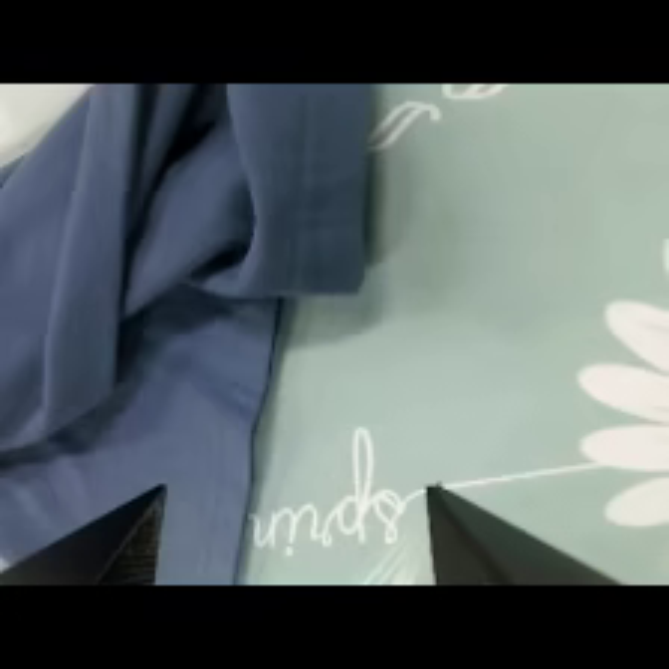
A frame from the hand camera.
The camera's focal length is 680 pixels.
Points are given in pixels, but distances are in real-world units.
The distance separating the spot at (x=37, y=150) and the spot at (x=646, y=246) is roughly 9.0 inches.
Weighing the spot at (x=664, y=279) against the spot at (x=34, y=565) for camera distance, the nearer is the spot at (x=34, y=565).
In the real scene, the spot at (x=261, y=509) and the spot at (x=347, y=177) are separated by 5.7 inches, point to point.
